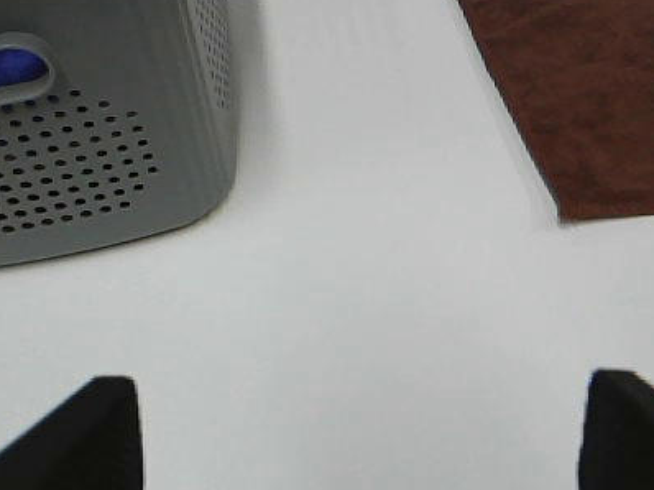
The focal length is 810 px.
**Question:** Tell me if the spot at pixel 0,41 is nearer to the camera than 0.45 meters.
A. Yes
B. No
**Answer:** A

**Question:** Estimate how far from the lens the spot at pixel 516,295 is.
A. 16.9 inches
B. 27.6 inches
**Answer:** A

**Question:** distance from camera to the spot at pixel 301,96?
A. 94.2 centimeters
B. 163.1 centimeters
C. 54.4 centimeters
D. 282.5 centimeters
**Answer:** C

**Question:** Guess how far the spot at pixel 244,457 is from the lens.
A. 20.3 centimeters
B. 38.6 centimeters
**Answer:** B

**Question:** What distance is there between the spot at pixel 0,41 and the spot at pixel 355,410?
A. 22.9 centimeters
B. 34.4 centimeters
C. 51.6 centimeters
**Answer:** A

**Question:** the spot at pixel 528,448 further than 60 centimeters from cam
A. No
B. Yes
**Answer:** A

